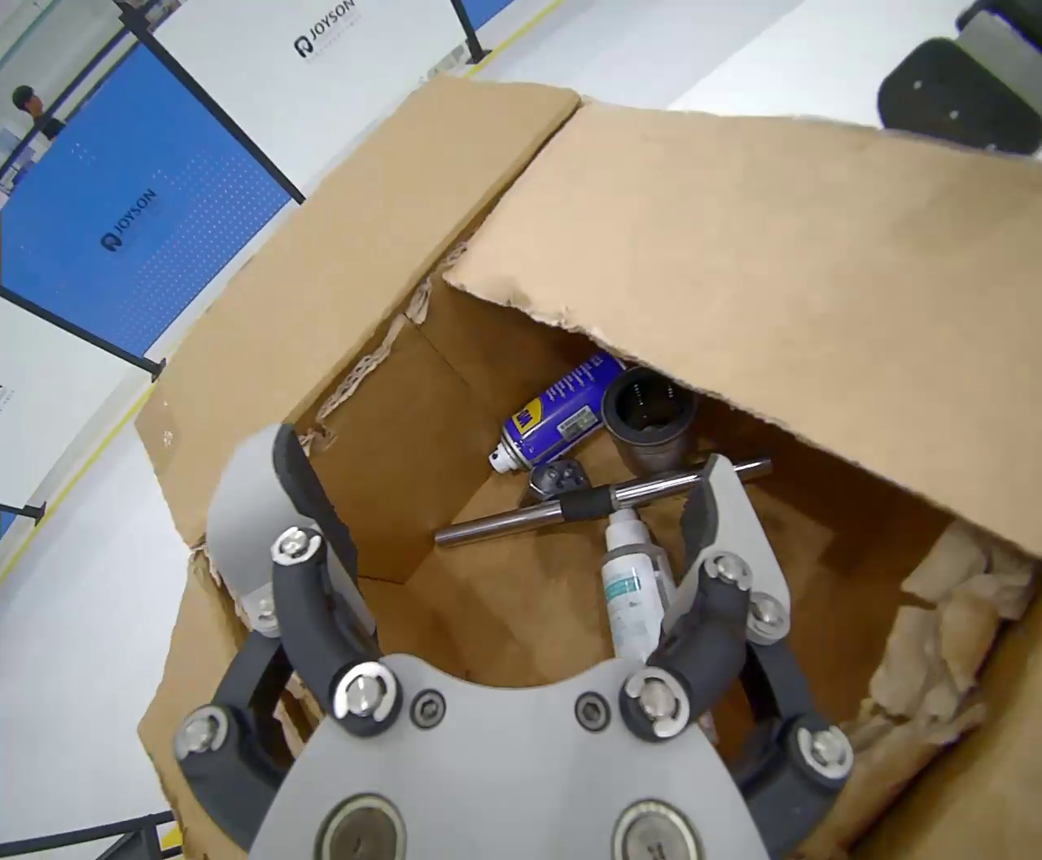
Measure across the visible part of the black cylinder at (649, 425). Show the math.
Real size: about 5.5 cm
Edges: (601, 405), (693, 444)
Size in the image = sqrt((693 - 601)^2 + (444 - 405)^2) = 100 px
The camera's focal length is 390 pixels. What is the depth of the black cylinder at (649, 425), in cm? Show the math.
Depth = focal length * real size / size in the image = 390 * 5.5 / 100 = 21.4 cm
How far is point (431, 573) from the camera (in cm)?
29.7
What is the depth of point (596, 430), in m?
0.29
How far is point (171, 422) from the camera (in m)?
0.22
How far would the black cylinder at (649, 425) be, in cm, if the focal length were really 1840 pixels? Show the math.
Depth = focal length * real size / size in the image = 1840 * 5.5 / 100 = 101.2 cm
